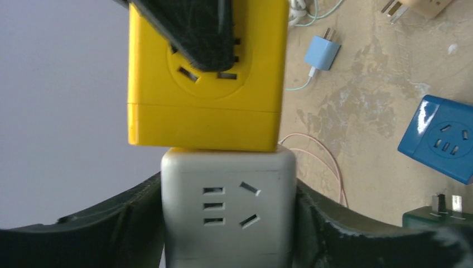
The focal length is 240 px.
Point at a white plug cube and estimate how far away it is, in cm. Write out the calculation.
Position in the image: (228, 189)
Edges: (163, 207), (294, 207)
Apparent span = 294 - 163 = 131 px
Real span ≈ 5.4 cm
Distance from the camera = focal length · real span / apparent span = 240 · 5.4 / 131 = 9.9 cm
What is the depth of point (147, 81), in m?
0.086
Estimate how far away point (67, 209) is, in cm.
54.1
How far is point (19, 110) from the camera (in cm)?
51.9
